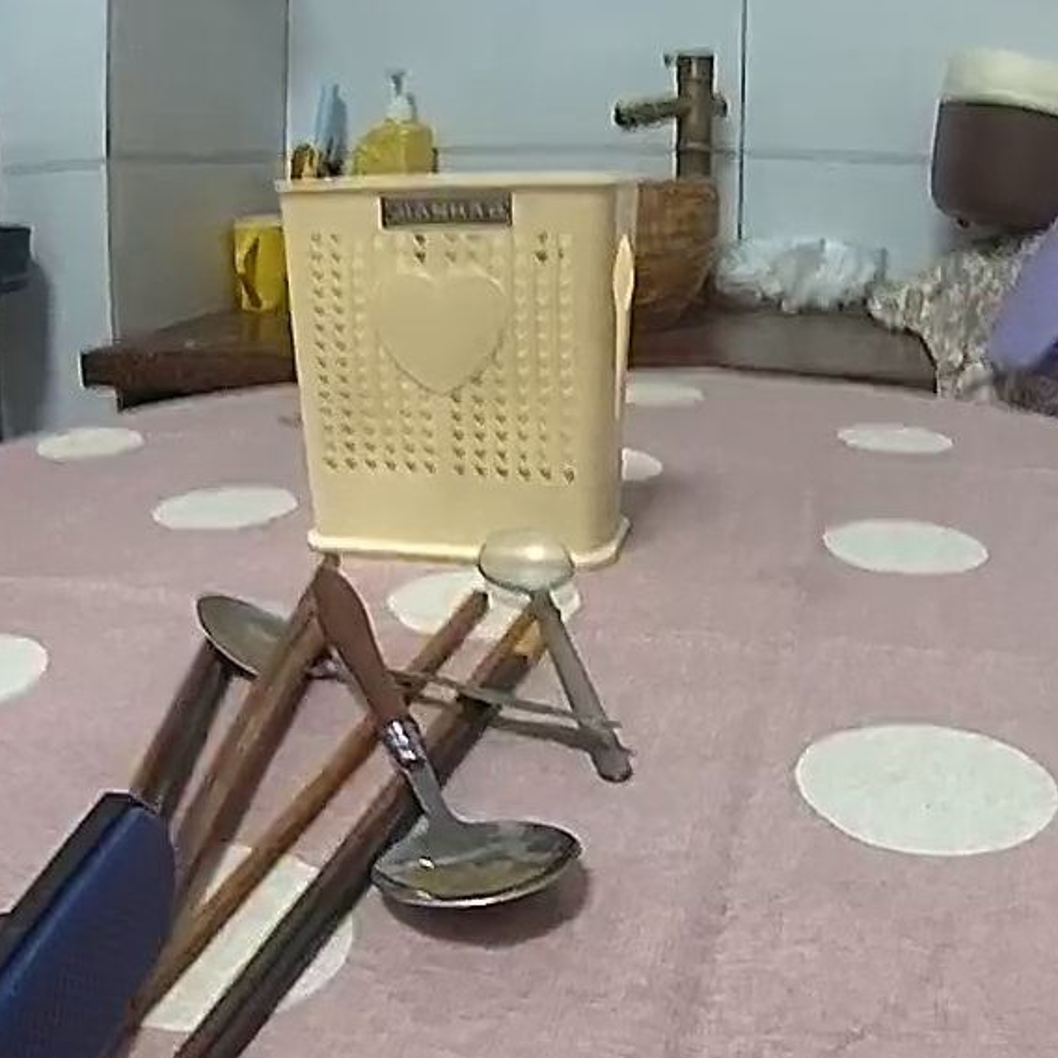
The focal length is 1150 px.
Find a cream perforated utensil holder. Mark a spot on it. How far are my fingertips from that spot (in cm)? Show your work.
Where the fingertips would meet: at (649, 787), depth ≈ 12.9 cm
Cream perforated utensil holder: at (453, 306), depth ≈ 43.4 cm
Forward = object depth - fingertip depth = 43.4 - 12.9 = 30.5 cm
Right of the fingertips ≈ -7.3 cm
Down from the fingertips ≈ -10.0 cm
Distance = √(forward² + right² + down²) = √(30.5² + (-7.3)² + (-10.0)²) = 32.9 cm
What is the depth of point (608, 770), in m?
0.300
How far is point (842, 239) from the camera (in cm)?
132.6
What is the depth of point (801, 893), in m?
0.246
